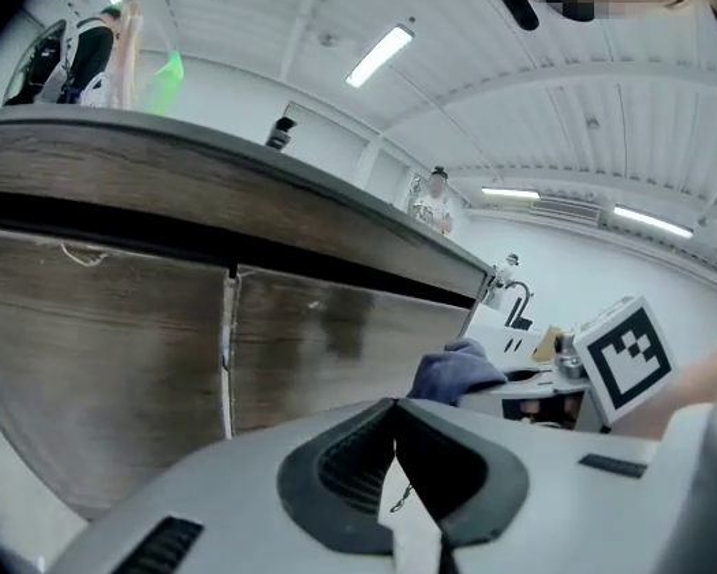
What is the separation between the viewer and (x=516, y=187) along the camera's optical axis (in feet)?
9.096

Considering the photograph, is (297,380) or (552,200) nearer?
(297,380)

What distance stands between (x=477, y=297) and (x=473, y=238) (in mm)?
4900

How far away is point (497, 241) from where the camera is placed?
3.892 m

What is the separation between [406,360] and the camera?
305 millimetres

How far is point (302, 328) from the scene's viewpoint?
8.07 inches

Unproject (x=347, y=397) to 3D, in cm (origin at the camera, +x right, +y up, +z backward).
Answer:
(-1.9, -15.7, -27.2)

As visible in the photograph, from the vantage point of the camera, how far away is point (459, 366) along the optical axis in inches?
6.15

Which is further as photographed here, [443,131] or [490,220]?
[490,220]

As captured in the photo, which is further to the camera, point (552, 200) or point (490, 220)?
point (490, 220)

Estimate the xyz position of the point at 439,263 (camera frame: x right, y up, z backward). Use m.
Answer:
(0.106, 0.033, -0.260)

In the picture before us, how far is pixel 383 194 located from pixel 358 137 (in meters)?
1.176

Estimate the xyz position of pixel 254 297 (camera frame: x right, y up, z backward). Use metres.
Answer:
(-0.090, -0.008, -0.173)

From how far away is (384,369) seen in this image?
0.289 meters

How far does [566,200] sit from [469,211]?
90.62 inches

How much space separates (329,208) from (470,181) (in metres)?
4.562

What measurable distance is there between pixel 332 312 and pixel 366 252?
0.233ft

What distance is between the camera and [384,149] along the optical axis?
3.527 meters

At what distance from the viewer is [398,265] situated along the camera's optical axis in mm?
228

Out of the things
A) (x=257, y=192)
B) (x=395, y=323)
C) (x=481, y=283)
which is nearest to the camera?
(x=257, y=192)

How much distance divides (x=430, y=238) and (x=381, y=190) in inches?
160.62

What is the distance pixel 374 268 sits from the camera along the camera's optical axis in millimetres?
216

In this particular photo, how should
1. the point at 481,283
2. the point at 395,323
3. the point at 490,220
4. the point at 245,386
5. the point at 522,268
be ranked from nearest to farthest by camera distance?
the point at 245,386 → the point at 395,323 → the point at 481,283 → the point at 522,268 → the point at 490,220
